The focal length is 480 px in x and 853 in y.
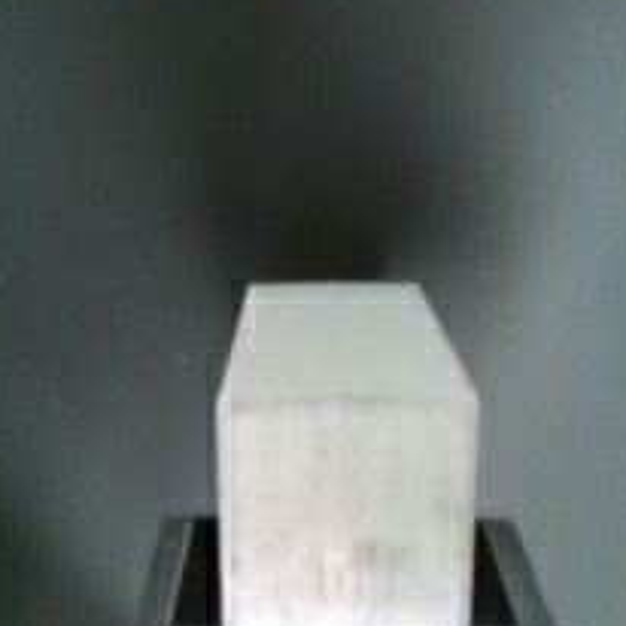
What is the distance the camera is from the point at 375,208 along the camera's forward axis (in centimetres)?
10.4

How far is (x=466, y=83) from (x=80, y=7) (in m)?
0.078

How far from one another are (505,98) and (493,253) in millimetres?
19

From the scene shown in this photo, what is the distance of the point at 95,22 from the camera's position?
9.3 centimetres

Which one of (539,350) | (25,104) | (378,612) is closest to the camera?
(378,612)

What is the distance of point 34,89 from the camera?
0.307 ft

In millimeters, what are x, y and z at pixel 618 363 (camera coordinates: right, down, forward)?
(74, 7, 117)

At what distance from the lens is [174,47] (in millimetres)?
94

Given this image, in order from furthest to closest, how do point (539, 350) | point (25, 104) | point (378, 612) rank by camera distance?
point (539, 350), point (25, 104), point (378, 612)

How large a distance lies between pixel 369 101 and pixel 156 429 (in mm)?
63

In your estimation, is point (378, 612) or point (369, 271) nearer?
point (378, 612)

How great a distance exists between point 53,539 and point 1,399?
0.022 meters

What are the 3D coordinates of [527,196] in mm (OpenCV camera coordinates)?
(47, -15, 107)

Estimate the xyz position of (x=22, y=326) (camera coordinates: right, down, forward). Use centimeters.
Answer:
(-6.2, 0.2, 10.2)

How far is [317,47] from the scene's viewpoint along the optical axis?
0.318 ft

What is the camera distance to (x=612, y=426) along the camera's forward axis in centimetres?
12.0

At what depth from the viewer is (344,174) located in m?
0.102

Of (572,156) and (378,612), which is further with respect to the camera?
(572,156)

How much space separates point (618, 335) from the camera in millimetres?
116

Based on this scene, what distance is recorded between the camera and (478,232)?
0.352 ft

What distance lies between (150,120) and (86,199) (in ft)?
0.053

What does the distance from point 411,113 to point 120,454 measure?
7.8cm

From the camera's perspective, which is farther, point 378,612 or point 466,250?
point 466,250
